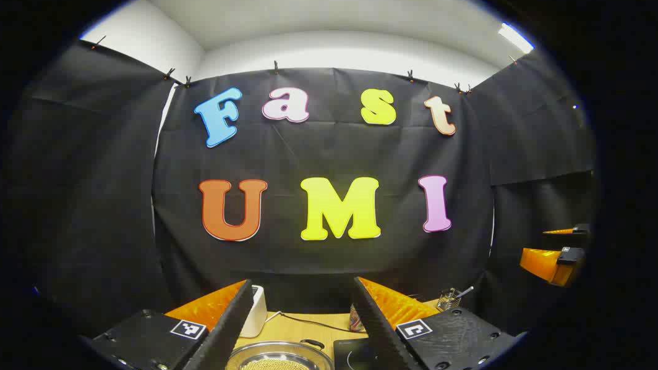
Between the point at 251,201 and the point at 330,338, the lens is nearest to the point at 330,338.
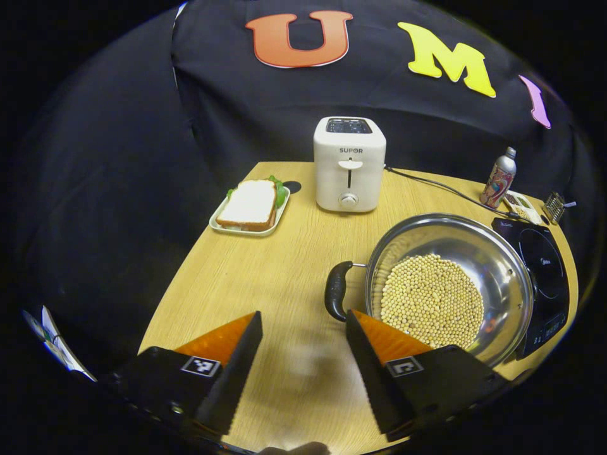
Between the pot near 449,284 and the point at 432,120, the lens is nearest to the pot near 449,284.
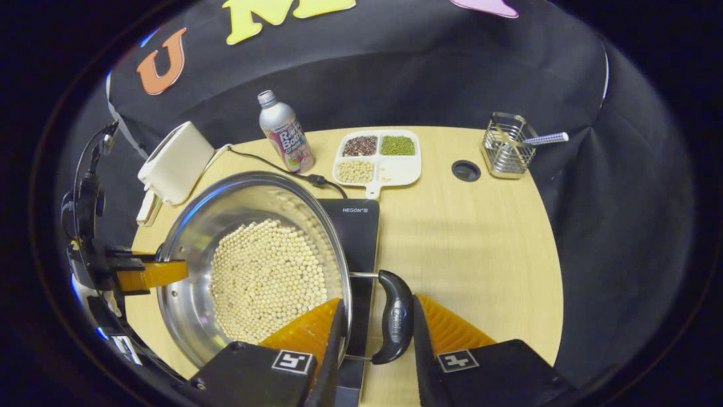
Between the pot near 213,225 and the point at 327,333, the lens is nearest to the point at 327,333.
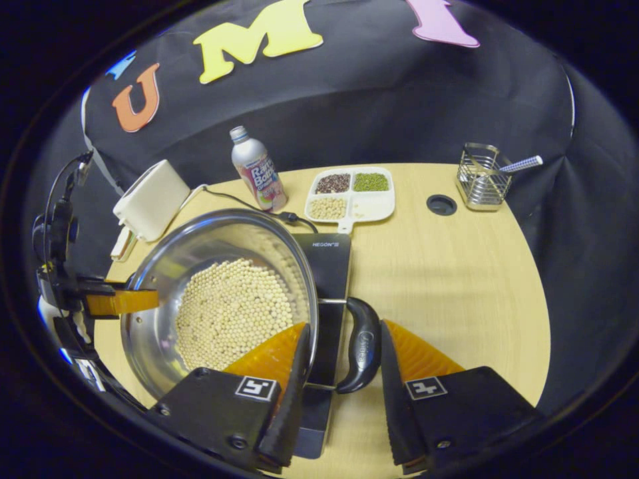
Between the point at 375,140 and the cooktop near 329,263, the lens is nearest to the cooktop near 329,263.
